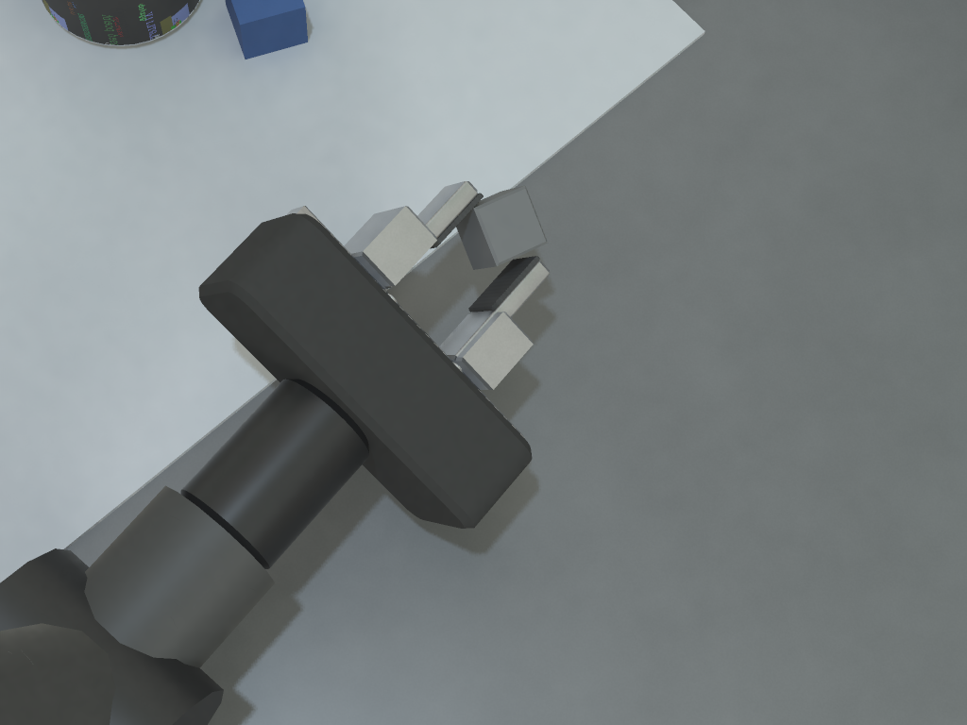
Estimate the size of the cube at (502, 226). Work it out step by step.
Actual size ≈ 2.9 cm
Edges: (462, 243), (535, 214)
Size in pixels = √((535 − 462)² + (243 − 214)²) = 79 px
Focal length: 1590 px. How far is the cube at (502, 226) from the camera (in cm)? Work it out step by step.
Distance from the camera = focal length × actual size ÷ size in pixels = 1590 × 2.9 ÷ 79 = 58.4 cm
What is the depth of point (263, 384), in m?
0.65
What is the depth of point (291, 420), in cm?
54.0
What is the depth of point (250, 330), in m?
0.55
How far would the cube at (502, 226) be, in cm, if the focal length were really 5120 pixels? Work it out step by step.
Distance from the camera = focal length × actual size ÷ size in pixels = 5120 × 2.9 ÷ 79 = 187.9 cm
